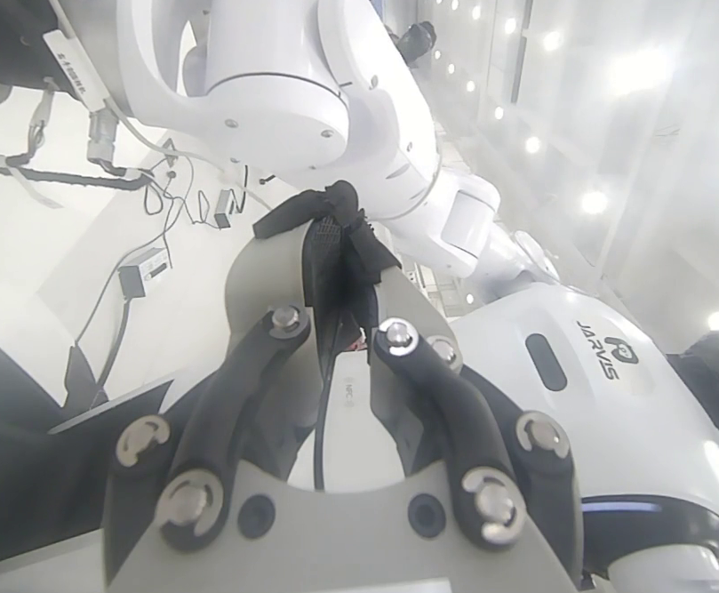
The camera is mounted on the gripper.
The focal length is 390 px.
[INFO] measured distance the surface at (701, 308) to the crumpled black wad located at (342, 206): 188 in
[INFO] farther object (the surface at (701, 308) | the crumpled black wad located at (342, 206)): the surface at (701, 308)
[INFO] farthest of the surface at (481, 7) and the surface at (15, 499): the surface at (481, 7)
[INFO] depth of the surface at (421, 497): 3 in
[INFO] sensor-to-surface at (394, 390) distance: 4 in
